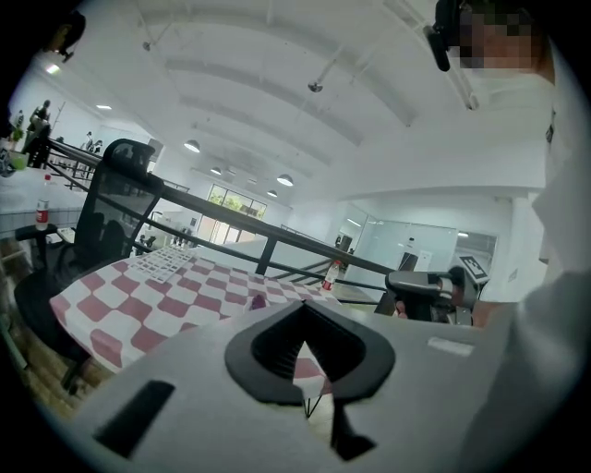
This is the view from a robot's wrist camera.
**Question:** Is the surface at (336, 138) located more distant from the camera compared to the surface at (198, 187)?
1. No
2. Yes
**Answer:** 1. No

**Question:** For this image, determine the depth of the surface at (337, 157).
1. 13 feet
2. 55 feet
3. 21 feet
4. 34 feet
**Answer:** 1. 13 feet

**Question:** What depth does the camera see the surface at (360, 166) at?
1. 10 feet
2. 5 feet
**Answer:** 1. 10 feet

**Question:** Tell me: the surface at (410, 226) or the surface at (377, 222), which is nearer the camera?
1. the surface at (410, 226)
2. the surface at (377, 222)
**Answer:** 1. the surface at (410, 226)

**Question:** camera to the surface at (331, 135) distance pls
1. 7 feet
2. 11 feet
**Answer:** 2. 11 feet

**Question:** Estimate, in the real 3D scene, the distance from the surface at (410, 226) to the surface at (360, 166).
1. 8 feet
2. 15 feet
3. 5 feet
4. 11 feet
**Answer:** 1. 8 feet

